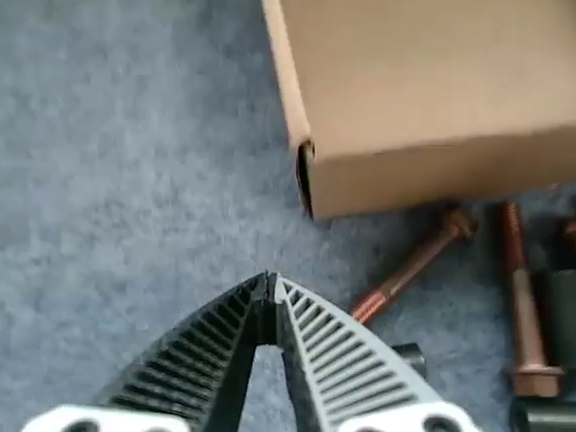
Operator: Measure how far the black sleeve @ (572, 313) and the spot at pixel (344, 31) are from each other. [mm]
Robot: Looks like 153 mm.
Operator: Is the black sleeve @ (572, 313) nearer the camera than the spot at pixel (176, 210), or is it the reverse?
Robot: It looks like the black sleeve @ (572, 313) is nearer.
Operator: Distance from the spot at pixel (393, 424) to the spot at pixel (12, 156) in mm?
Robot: Best guess: 208 mm.
